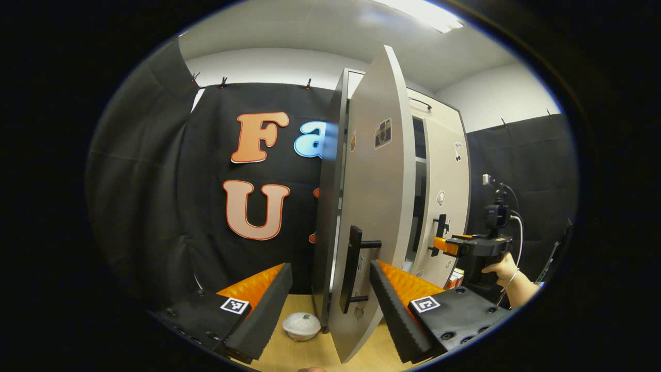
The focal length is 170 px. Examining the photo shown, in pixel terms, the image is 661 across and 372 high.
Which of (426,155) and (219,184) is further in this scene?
(219,184)

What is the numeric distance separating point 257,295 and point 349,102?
486 mm

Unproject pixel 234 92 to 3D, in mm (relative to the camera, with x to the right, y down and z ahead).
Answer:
(-549, -616, 679)

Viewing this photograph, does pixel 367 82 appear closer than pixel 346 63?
Yes

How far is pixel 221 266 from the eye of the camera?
65.8 centimetres

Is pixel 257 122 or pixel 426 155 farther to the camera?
pixel 257 122

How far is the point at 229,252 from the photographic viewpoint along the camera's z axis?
26.53 inches

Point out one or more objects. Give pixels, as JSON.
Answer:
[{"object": "white lidded bowl", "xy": [301, 325]}]

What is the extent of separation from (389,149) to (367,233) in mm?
125

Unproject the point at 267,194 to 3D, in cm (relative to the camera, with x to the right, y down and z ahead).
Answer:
(-28.8, 3.5, 72.1)

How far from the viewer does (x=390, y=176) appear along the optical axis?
165mm

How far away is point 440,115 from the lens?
46.3cm

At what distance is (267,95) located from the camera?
74.0 cm

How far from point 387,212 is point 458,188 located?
0.48 meters

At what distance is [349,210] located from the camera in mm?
312

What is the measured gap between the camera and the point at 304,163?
0.77m

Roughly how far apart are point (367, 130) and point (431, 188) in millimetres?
309

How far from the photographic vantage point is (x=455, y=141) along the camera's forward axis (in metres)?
0.46
